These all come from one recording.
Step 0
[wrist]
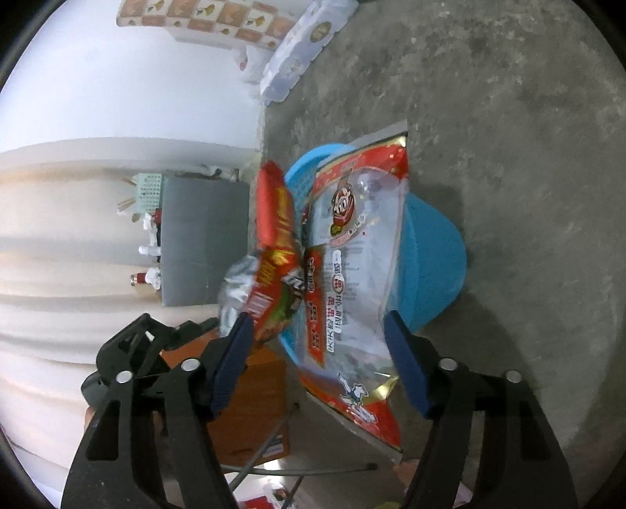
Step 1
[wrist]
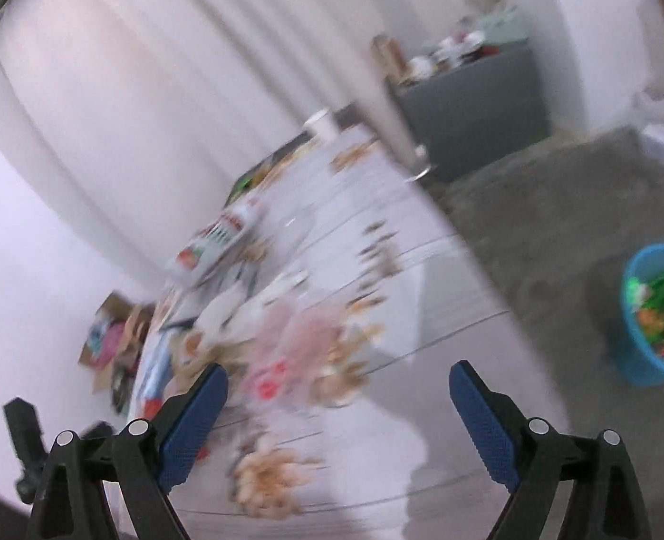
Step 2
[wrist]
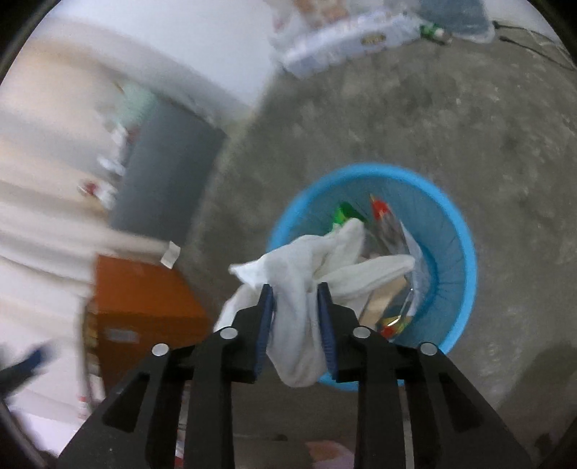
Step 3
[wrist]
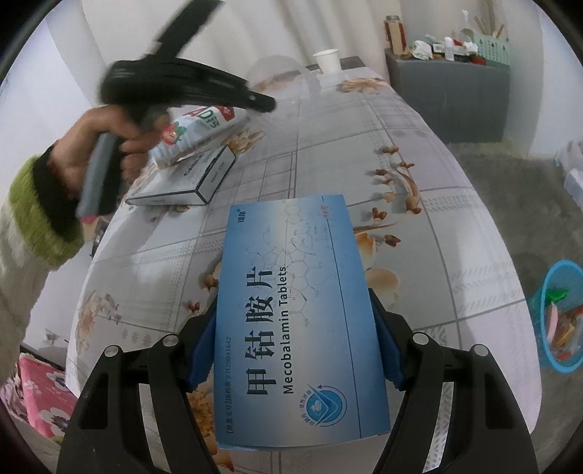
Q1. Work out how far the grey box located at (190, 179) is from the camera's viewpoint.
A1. about 22.6 centimetres

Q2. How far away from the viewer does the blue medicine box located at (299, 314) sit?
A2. about 9.5 centimetres

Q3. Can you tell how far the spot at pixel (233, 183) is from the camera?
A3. about 23.8 centimetres

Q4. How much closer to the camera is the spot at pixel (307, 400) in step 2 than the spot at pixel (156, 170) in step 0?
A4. 41.3 centimetres

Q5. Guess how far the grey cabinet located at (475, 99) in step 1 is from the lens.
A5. about 75.4 centimetres

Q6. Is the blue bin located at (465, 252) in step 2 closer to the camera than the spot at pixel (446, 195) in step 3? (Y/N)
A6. N

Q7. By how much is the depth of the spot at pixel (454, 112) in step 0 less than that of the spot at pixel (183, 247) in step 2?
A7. 68.3 centimetres

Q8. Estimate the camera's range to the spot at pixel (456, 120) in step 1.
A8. about 81.5 centimetres

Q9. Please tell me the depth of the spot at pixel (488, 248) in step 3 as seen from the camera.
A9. about 10.3 centimetres

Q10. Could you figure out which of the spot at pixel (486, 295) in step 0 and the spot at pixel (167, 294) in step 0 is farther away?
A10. the spot at pixel (167, 294) in step 0

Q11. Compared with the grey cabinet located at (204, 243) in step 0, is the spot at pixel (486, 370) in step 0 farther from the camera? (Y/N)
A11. N

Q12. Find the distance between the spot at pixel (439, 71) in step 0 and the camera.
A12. about 26.8 centimetres

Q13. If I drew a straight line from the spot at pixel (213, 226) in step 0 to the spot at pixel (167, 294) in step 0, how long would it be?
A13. about 34.5 centimetres

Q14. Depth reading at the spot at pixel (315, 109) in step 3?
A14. about 28.5 centimetres

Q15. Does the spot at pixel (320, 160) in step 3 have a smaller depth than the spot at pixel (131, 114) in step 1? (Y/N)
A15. Y

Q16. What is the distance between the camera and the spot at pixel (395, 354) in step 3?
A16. about 7.2 centimetres

